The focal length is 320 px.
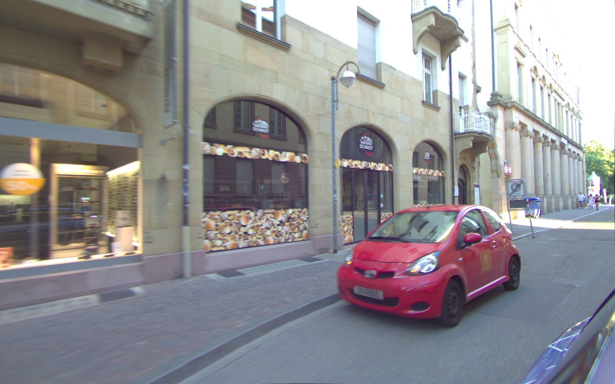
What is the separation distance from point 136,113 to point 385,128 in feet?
24.9

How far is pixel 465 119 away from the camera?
1564 centimetres

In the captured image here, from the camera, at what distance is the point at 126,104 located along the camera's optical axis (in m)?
5.49

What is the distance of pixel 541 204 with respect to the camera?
21028 mm

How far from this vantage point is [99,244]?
223 inches

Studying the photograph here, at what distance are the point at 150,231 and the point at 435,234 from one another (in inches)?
197

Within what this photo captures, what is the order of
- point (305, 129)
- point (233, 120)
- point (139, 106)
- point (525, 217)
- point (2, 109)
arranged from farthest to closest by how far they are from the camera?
1. point (525, 217)
2. point (233, 120)
3. point (305, 129)
4. point (2, 109)
5. point (139, 106)

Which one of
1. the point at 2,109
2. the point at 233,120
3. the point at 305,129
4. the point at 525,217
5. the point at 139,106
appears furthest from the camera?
the point at 525,217

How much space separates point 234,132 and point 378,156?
209 inches

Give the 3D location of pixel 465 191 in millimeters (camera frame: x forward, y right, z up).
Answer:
(15649, 8003, -133)

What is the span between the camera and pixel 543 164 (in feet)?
82.6

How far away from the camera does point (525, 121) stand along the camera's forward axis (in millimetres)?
22324

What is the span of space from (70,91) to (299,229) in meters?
5.60

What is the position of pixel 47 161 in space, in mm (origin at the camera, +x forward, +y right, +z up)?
(15779, -12691, 1299)

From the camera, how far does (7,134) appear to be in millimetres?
4584

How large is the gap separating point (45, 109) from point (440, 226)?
8.23 metres

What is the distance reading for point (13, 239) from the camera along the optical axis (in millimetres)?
8806

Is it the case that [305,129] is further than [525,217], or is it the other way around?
[525,217]

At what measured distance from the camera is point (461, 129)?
572 inches

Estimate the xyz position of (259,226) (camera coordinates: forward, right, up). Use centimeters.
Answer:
(738, -101, -85)

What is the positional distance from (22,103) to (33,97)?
26.0 inches

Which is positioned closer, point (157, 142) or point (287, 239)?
point (157, 142)

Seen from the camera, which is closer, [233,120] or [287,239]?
[287,239]
